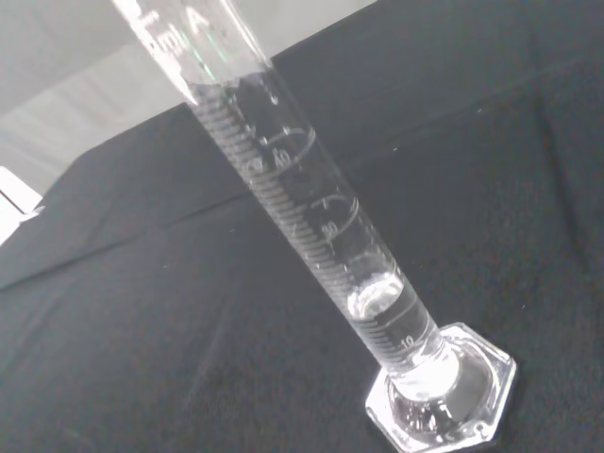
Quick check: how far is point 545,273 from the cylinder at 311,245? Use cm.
12.8
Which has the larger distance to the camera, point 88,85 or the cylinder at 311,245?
point 88,85
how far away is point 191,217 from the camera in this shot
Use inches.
19.8
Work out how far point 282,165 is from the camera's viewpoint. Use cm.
16.5
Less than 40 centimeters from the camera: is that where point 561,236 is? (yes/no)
Yes.
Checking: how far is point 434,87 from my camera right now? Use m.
0.448
